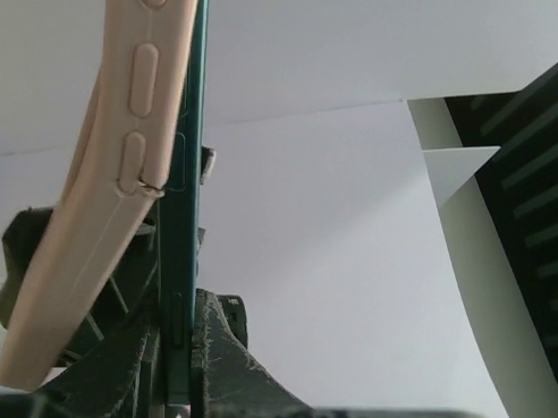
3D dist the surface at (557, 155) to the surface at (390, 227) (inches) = 69
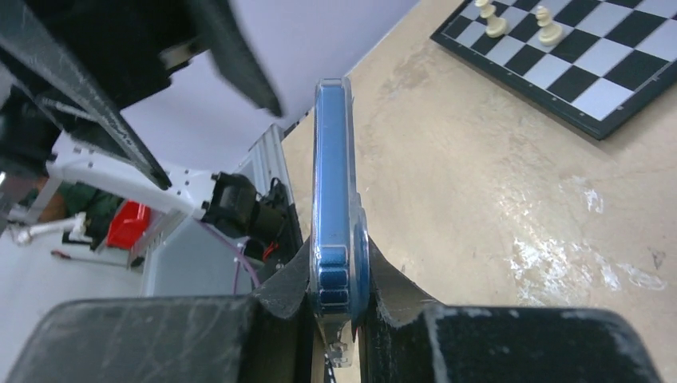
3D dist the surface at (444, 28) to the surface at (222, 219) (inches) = 17
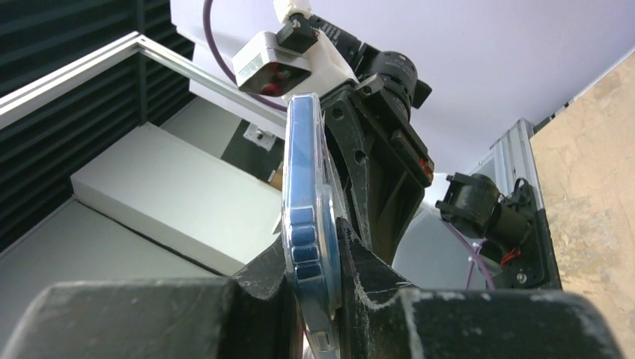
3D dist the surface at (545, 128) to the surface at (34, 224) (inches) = 139
